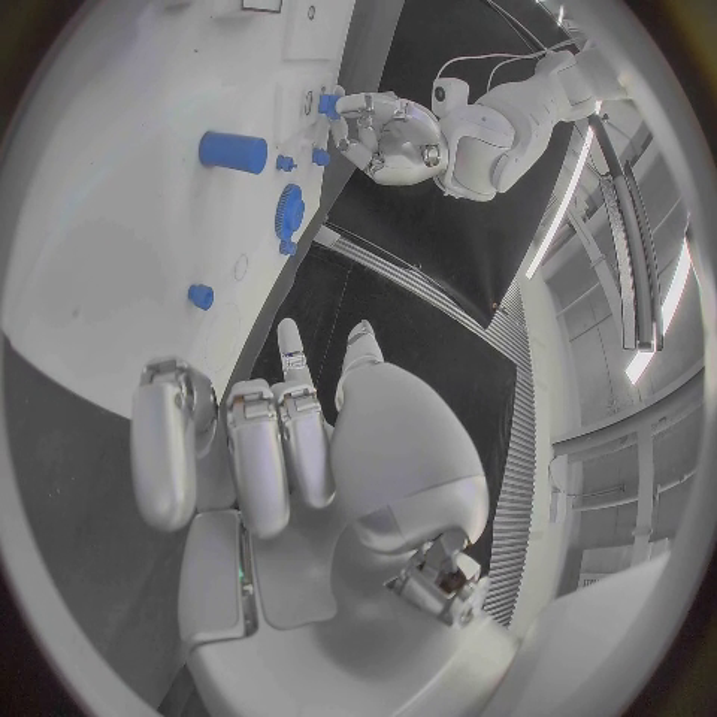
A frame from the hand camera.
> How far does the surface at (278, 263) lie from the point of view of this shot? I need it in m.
The z-distance from the camera to the surface at (278, 263) is 0.285 m.
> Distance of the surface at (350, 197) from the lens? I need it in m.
The camera depth at the surface at (350, 197) is 0.942 m.
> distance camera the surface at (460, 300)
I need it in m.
The camera is separated from the surface at (460, 300) by 1.089 m.
